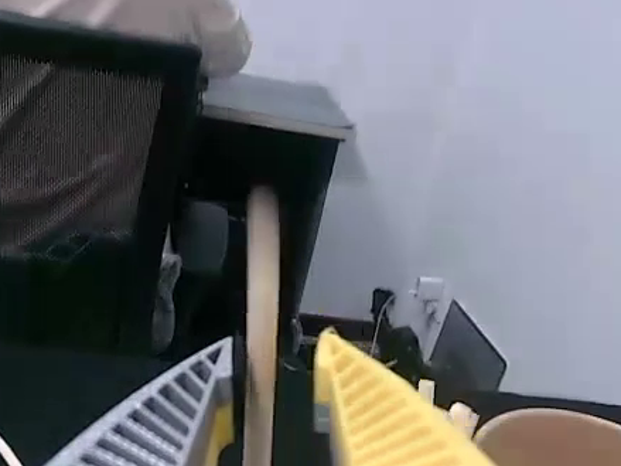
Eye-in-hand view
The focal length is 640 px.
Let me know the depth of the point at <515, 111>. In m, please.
about 1.222 meters

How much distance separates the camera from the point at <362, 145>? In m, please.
about 1.562 meters

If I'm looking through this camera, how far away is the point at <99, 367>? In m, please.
about 0.449 meters

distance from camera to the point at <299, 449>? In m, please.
about 0.437 meters

